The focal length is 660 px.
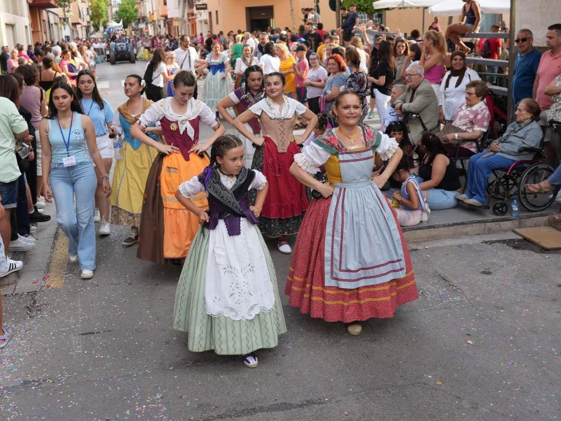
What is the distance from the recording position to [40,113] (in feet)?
27.6

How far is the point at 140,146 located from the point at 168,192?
1044 mm

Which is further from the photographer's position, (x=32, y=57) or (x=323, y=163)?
(x=32, y=57)

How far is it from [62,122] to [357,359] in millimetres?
3521

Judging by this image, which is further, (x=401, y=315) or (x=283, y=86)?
(x=283, y=86)

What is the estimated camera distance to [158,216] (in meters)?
6.10

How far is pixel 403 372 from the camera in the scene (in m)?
4.38

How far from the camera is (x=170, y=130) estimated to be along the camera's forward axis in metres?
6.15

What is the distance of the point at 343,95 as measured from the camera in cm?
479

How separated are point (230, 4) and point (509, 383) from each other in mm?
39389

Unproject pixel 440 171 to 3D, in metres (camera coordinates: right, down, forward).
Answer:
(1.81, -0.45, 7.49)

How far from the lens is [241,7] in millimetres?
40619

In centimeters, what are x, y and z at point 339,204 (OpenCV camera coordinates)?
(43, -4, 479)

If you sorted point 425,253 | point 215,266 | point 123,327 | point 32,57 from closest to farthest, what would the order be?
1. point 215,266
2. point 123,327
3. point 425,253
4. point 32,57

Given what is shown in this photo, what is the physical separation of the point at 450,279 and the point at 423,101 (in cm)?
290

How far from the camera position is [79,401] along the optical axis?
13.6 ft

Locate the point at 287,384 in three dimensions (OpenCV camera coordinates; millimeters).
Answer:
(41, 1116, 4272)

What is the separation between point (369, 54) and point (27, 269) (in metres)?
11.1

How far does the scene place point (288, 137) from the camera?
21.7 ft

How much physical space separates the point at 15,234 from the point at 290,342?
373cm

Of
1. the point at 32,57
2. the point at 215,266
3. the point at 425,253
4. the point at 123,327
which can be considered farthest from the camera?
the point at 32,57

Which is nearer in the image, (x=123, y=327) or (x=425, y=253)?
(x=123, y=327)

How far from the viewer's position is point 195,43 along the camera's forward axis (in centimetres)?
2874
